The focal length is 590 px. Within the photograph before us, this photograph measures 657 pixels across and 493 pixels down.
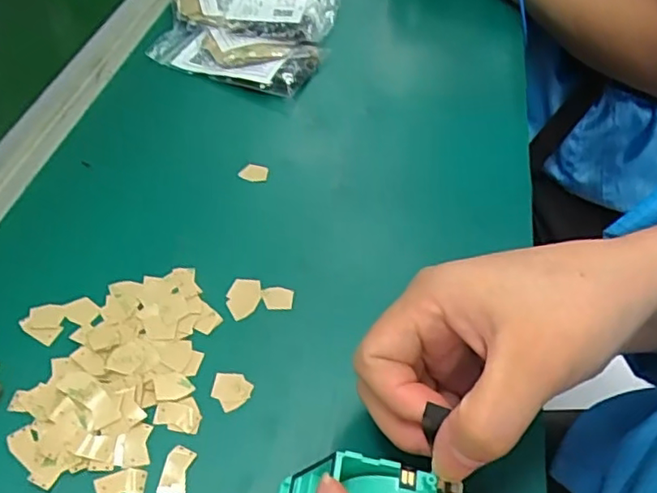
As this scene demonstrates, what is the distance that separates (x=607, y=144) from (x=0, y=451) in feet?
1.844

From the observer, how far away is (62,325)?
292 mm

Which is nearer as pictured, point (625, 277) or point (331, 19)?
point (625, 277)

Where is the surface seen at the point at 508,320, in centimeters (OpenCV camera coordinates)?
(6.6, 2.7, 21.7)

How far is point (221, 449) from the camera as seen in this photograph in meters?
0.261

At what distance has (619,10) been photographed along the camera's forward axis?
1.550 feet

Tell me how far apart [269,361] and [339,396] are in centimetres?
3.8

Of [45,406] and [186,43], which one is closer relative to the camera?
[45,406]

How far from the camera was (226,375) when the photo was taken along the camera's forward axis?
28.4cm

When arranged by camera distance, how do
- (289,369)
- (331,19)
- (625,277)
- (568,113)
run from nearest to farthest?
1. (625,277)
2. (289,369)
3. (331,19)
4. (568,113)

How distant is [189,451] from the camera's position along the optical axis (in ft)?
0.849

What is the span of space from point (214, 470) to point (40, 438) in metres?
0.076

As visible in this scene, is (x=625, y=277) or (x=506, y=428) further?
(x=625, y=277)

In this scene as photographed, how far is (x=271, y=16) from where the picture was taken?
0.465 m

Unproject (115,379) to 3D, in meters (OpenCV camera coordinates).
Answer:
(-0.098, 0.061, 0.273)

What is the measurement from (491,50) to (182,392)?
15.99 inches

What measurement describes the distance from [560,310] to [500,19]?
1.300 feet

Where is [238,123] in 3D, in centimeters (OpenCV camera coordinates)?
(-6.8, -9.3, 44.7)

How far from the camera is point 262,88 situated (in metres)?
0.422

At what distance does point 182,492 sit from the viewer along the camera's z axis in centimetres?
24.7

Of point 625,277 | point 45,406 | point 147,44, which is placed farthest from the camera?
point 147,44

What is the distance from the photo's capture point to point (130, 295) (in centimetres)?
30.5

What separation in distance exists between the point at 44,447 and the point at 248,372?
92 millimetres
